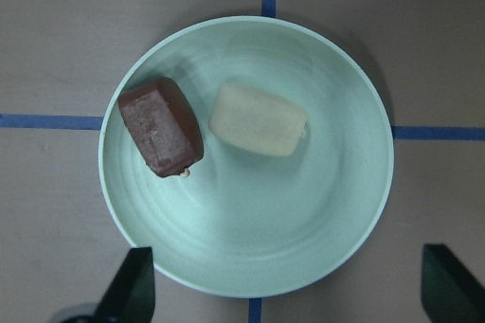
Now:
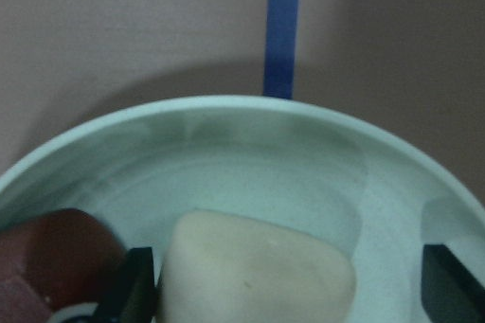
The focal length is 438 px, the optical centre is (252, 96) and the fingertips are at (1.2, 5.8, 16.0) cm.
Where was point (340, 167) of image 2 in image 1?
[299, 61]
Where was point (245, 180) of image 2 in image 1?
[253, 70]
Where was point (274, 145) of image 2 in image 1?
[267, 49]
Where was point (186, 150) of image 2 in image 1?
[224, 53]
